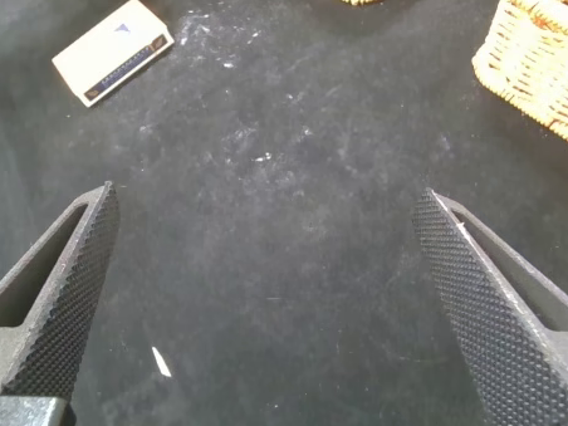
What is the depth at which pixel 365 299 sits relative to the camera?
9.35 inches

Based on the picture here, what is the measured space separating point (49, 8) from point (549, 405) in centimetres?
52.4

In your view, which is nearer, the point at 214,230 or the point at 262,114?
the point at 214,230

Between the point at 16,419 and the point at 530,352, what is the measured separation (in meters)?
0.100

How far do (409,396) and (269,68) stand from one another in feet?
0.811

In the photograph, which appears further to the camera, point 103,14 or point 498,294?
point 103,14

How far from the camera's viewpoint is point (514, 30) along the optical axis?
0.809ft

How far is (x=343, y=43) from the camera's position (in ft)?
1.057

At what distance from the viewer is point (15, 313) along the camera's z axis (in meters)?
0.088

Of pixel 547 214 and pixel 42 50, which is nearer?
pixel 547 214

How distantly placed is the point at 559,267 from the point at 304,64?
0.695 feet

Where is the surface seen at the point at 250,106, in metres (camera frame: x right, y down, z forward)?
(-0.026, -0.081, 0.312)

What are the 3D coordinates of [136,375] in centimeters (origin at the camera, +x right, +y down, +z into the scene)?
(-9.0, 9.8, 23.7)

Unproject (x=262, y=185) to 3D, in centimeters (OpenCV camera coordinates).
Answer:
(-1.6, -1.9, 28.0)

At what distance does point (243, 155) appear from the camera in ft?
0.962

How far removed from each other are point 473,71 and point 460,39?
29mm

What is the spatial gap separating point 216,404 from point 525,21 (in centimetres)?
26.7

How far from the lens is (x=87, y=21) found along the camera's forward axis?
0.395m

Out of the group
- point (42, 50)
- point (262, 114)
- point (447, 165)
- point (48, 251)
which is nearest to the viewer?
point (48, 251)

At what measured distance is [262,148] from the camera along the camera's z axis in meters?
0.293

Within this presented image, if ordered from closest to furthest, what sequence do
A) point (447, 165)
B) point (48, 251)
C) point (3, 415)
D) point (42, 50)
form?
point (3, 415) < point (48, 251) < point (447, 165) < point (42, 50)

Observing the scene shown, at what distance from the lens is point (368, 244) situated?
0.824ft

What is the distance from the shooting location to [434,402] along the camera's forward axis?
0.692 ft
